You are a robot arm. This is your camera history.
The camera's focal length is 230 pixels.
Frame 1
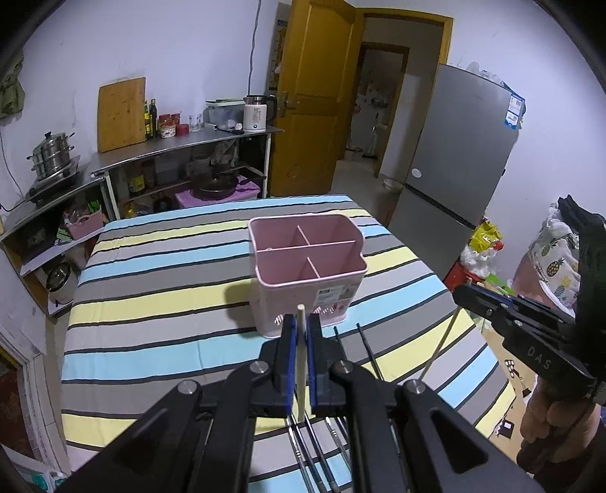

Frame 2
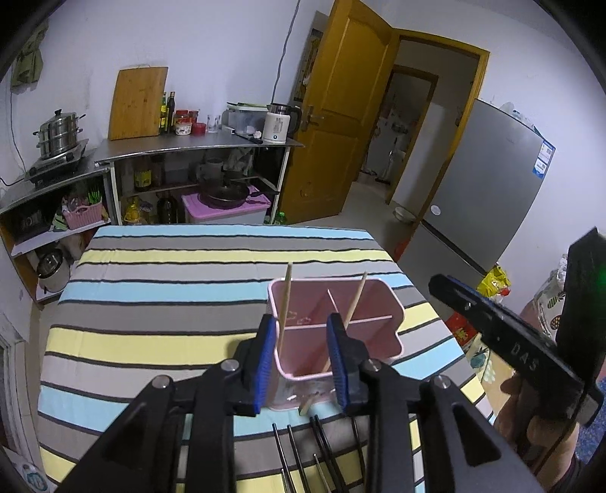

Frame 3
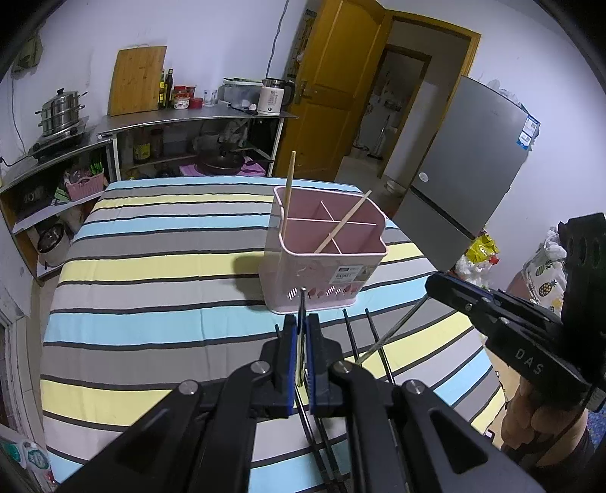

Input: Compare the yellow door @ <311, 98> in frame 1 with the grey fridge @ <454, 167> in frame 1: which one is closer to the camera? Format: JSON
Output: {"value": "grey fridge"}
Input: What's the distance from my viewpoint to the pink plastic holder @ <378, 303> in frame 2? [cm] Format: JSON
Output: {"value_cm": 27.5}
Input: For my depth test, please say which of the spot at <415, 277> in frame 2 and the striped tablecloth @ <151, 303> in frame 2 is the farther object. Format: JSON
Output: {"value": "spot at <415, 277> in frame 2"}
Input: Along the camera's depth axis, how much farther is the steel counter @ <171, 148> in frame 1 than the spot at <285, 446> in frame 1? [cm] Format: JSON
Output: {"value_cm": 72.4}
